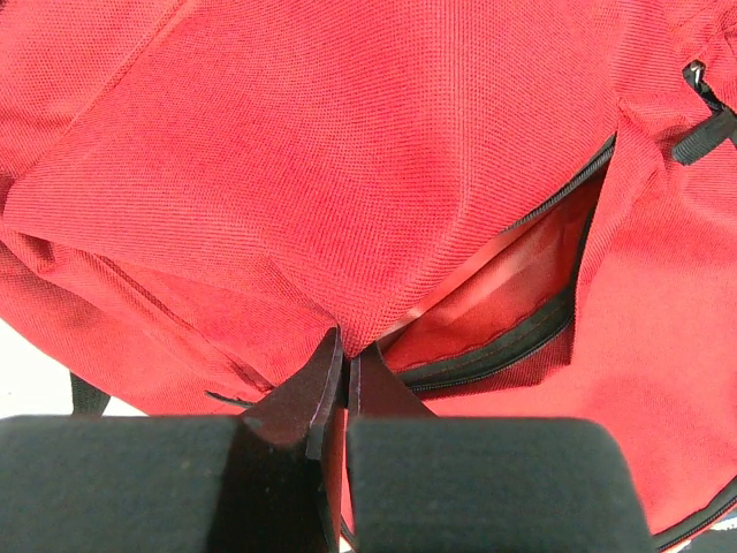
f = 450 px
Q: What's the depth of point (x=282, y=195) in this frame? Measure in centimetres. No need to be exact.
A: 14
Q: What's the depth of point (x=120, y=196) in this frame? Measure in centimetres. No need to be exact.
A: 14
Q: What's the depth of point (x=661, y=336) in this frame? Measure in centimetres. No need to be exact.
A: 22
Q: What's the depth of point (x=157, y=279) in this frame? Measure in centimetres. No need to be exact.
A: 17
Q: What's the depth of point (x=603, y=163) in this frame? Measure in centimetres. No need to be exact.
A: 17
Q: What's the depth of point (x=91, y=168) in this frame? Measure in centimetres. No need to be exact.
A: 15
